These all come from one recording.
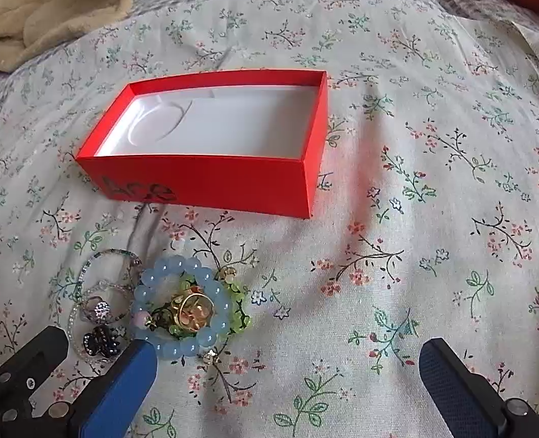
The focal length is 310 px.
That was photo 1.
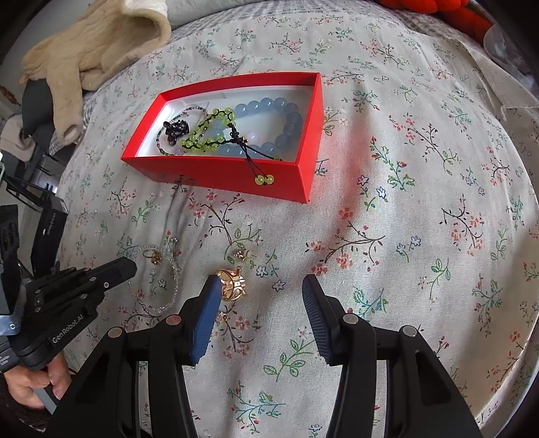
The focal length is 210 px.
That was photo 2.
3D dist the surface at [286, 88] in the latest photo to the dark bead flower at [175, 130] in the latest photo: 10.5 centimeters.
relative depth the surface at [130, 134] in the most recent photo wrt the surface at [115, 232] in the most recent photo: 5.6 centimeters.
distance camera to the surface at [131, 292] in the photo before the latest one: 20.9 centimeters.
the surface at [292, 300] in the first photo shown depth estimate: 18.2 centimeters.
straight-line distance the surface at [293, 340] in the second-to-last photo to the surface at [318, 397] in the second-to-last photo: 3.5 centimeters.
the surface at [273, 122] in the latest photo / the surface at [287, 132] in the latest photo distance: 1.8 centimeters.
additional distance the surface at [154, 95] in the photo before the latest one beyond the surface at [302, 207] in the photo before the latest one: 5.5 centimeters.
